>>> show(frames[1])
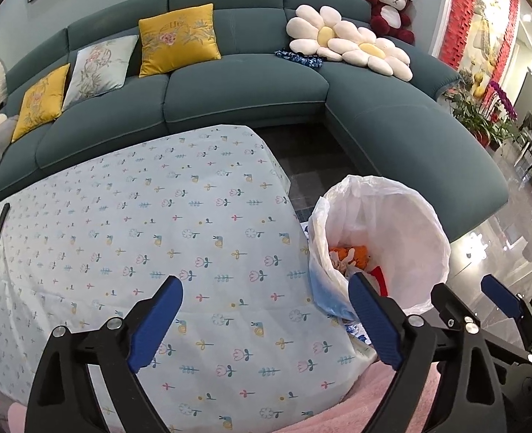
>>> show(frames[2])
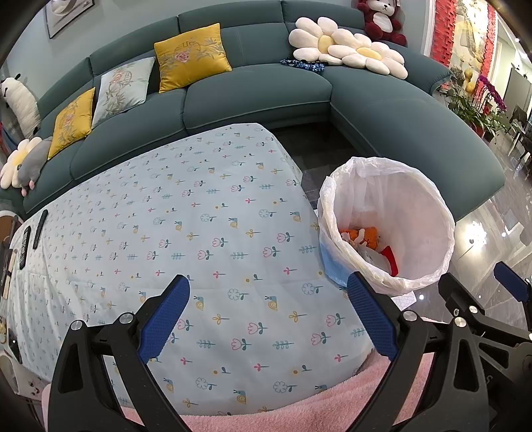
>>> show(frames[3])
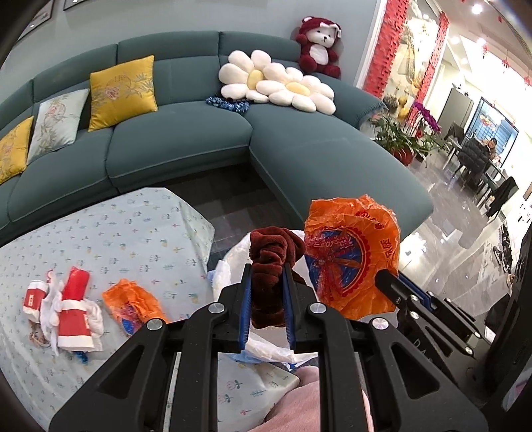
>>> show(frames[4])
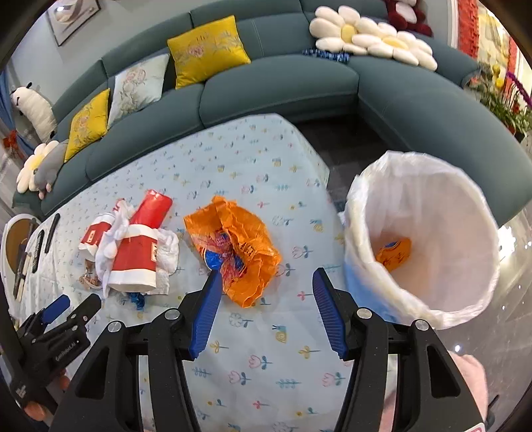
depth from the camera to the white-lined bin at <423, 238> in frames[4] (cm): 34.2
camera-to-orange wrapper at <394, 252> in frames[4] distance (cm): 36.6
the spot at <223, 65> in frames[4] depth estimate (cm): 83.1
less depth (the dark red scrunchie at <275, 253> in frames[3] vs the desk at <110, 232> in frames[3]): dark red scrunchie
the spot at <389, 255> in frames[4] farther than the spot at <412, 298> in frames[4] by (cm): 20.5
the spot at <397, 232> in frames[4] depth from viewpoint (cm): 37.1
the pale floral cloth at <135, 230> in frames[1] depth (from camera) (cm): 33.0
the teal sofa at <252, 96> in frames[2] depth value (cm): 77.5
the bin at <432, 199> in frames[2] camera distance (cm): 29.8
